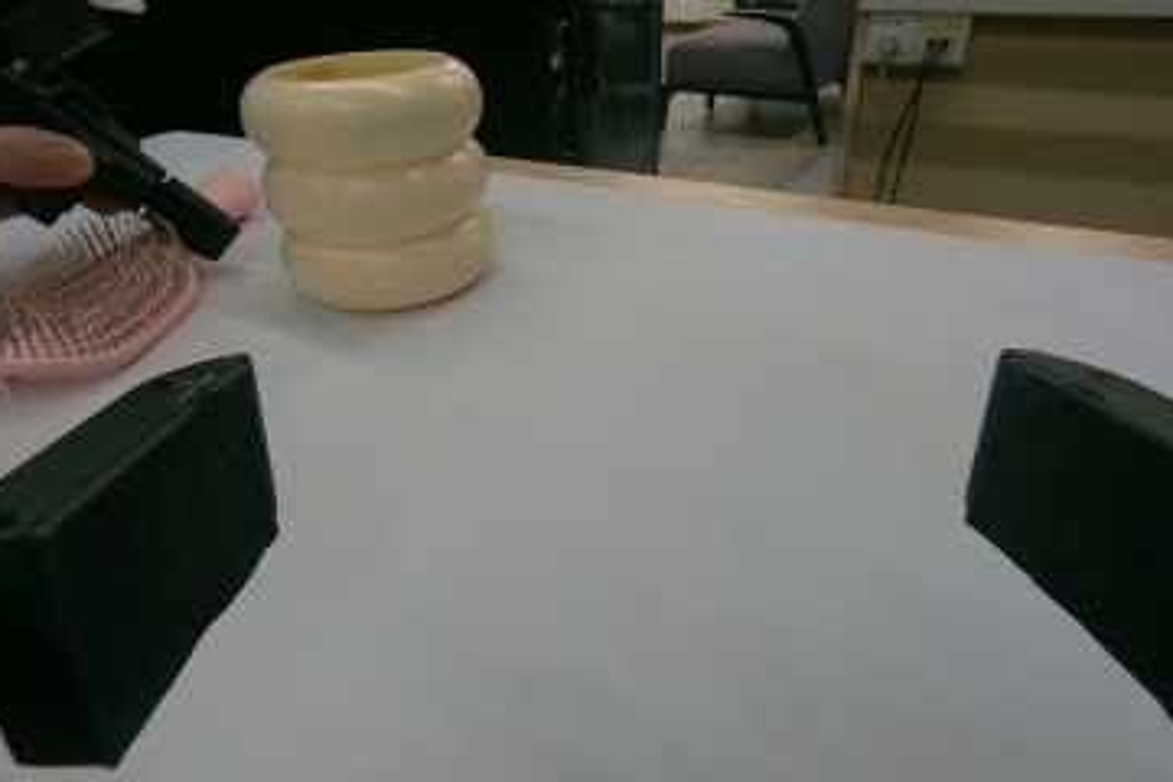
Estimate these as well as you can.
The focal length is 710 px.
distance from camera to the brush at (76, 307)? (Unit: m) Answer in JSON.
Answer:
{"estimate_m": 0.314}
The cup at (369, 180) — how wide is it in reality? (Unit: m) Answer in JSON.
Answer:
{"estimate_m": 0.096}
distance the brush at (76, 307) and the cup at (369, 180)
(Unit: m) Answer in JSON.
Answer:
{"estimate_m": 0.147}
